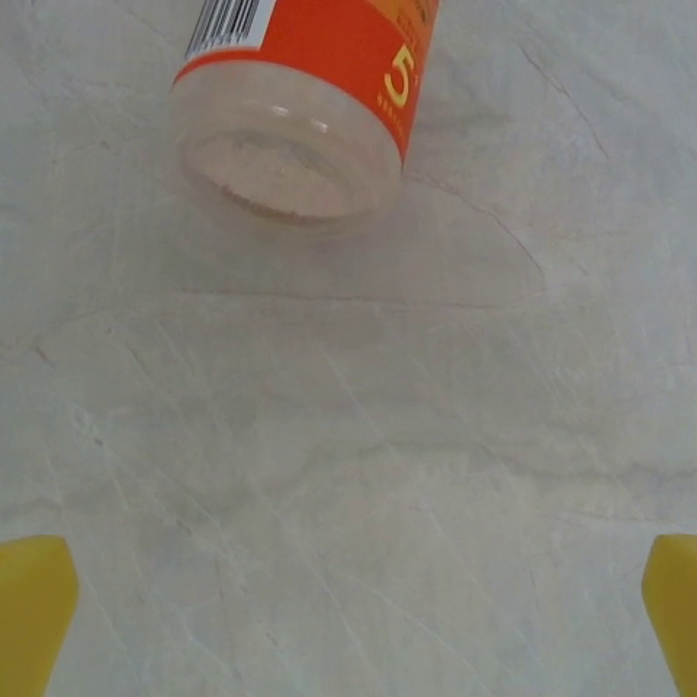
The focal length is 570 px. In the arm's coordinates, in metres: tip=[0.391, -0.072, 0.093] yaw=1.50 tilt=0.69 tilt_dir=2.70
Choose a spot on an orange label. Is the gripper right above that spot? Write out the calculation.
Orange label: at (365, 47)
Going straight down, the gripper lands at: (284, 520)
Gap right in the picture ≈ 0.005 m
Gap up in the picture ≈ 0.102 m
Picture right, in the arm's axes = (cos(yaw), sin(yaw)) = (cos(1.50), sin(1.50)) = (0.071, 0.997)
Picture up, in the arm's axes = (-sin(yaw), cos(yaw)) = (-0.997, 0.071)
Move = gap right × picture right + gap up × picture up = 0.005 × (0.071, 0.997) + 0.102 × (-0.997, 0.071) = (-0.101, 0.012) m
Target = tip + move = (0.391, -0.072) + (-0.101, 0.012) = (0.290, -0.060) m
Distance to move = √((-0.101)² + 0.012²) = 0.102 m
Lined up (within 0.02 m)? 0.102 ≥ 0.02, so no
